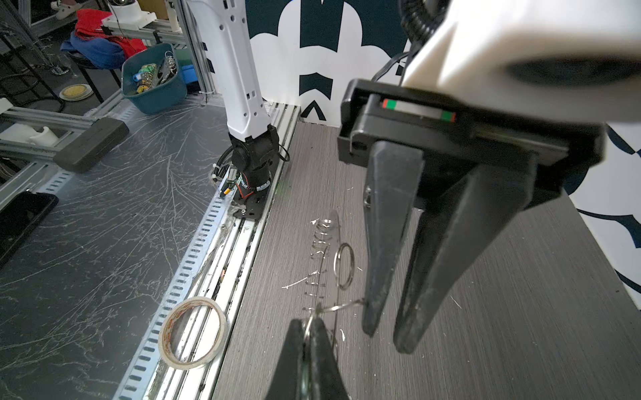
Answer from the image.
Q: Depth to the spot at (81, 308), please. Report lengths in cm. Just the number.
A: 36.7
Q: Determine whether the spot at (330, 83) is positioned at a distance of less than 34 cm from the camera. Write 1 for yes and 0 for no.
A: 0
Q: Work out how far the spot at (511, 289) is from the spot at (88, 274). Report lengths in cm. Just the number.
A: 77.2
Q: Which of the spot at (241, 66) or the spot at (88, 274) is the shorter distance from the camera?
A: spot at (241, 66)
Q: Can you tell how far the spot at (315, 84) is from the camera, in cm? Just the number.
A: 65.6
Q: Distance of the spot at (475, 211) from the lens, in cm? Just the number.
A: 8.8
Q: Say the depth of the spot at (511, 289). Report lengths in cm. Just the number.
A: 41.7
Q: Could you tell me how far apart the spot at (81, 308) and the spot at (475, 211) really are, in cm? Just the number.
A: 54.1
